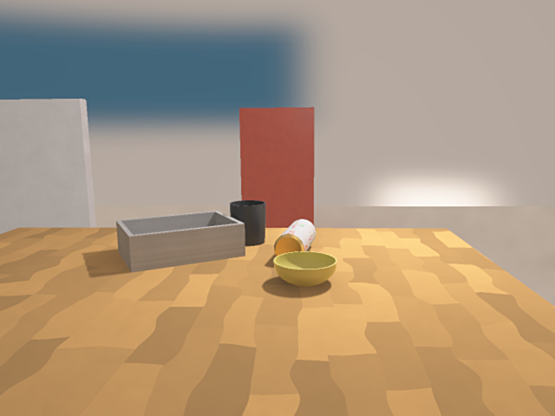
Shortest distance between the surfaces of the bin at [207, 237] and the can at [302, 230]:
6 centimetres
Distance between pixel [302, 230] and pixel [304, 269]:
18 centimetres
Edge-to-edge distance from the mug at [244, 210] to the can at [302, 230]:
5 centimetres
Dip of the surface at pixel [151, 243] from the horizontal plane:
90 deg
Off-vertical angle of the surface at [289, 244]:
0 deg
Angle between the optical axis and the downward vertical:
80 deg
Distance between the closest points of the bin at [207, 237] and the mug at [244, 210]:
1 centimetre
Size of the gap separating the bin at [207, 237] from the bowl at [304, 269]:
13 centimetres
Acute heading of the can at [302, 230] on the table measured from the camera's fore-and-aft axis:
14 deg
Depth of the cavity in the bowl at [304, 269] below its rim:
3 centimetres
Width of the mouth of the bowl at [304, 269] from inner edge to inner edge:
9 centimetres
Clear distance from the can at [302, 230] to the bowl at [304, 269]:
3 centimetres
